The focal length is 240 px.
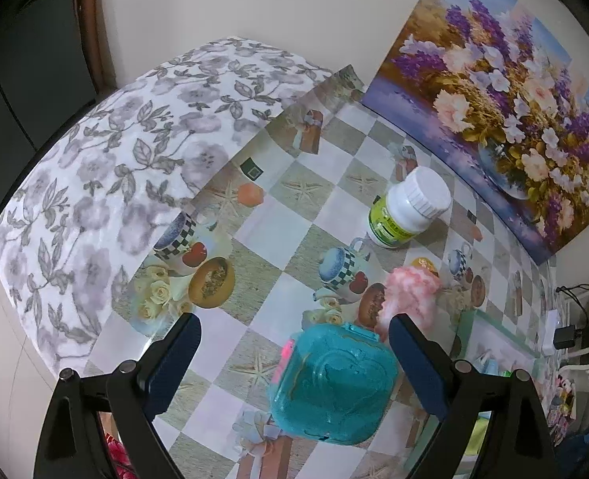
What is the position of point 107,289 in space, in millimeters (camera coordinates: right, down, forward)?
(-194, 50, 195)

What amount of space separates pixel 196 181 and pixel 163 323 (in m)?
0.162

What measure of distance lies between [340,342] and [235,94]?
1.250 feet

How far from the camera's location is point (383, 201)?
24.7 cm

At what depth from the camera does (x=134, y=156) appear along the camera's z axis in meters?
0.258

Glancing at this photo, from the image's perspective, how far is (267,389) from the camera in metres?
0.198

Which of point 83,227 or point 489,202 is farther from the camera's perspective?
point 489,202

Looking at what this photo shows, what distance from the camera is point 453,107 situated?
315mm

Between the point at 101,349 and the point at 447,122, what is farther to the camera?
the point at 447,122

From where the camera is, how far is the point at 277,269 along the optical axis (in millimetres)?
245

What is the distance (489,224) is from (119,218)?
59.2 cm

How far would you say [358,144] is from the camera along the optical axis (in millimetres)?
347

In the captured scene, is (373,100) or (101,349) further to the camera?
(373,100)

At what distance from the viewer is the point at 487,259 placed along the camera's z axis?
32.3 centimetres

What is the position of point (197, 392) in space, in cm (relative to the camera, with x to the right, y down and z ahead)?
(-9.1, 14.2, 18.2)

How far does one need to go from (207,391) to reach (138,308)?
0.102 metres

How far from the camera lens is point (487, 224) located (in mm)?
358

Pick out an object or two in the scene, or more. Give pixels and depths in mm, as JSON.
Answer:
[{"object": "teal plastic box", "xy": [330, 385], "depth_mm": 132}, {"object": "white pill bottle", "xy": [407, 208], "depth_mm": 216}]
